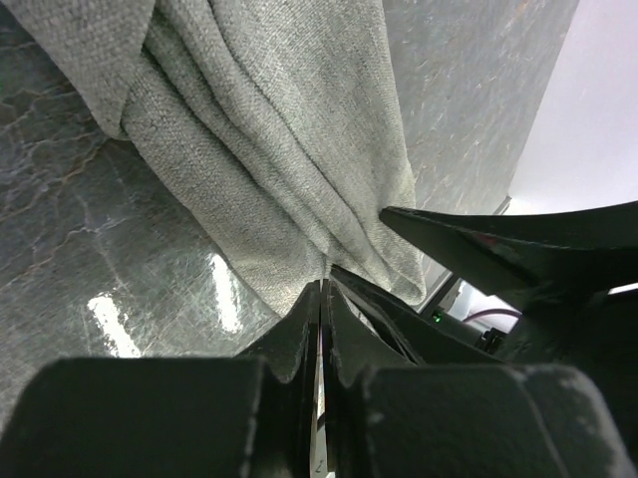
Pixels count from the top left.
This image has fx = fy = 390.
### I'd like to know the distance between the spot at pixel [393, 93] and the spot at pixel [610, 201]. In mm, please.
564 millimeters

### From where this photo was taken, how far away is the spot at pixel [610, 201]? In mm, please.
557 millimeters

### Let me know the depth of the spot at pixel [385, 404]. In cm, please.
3.2 centimeters

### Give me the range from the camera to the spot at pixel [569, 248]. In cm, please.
11.6 centimeters

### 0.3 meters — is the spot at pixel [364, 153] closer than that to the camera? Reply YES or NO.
YES

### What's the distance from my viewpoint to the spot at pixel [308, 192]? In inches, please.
5.2 inches

